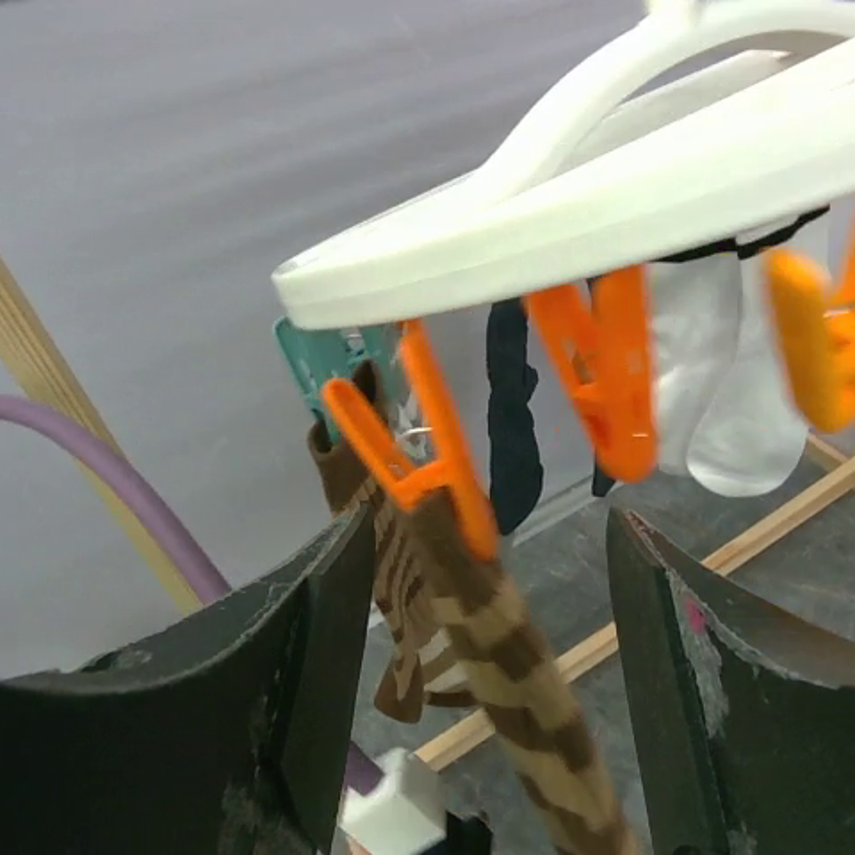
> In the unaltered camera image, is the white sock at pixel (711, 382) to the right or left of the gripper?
right
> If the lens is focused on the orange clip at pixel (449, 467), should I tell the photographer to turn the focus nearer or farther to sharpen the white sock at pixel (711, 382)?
farther
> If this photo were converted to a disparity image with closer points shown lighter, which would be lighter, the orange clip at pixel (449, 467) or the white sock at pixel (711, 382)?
the orange clip
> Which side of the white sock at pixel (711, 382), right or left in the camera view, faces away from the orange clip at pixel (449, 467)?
right
